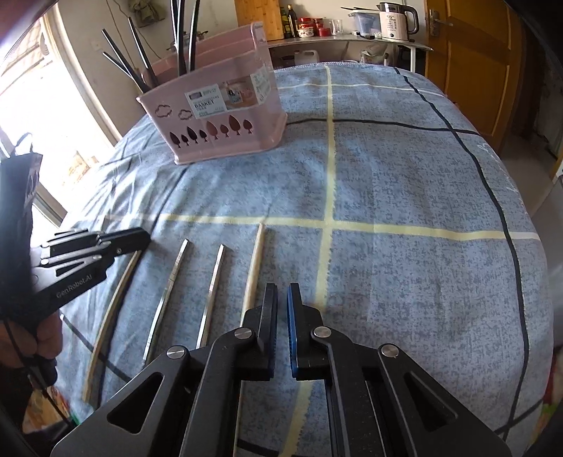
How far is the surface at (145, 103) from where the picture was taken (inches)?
7.0
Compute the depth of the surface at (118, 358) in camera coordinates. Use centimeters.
12.5
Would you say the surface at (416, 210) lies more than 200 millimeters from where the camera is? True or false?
False
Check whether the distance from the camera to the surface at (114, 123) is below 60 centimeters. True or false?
False
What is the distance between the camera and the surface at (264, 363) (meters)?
0.065
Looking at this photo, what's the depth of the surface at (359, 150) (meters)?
0.189
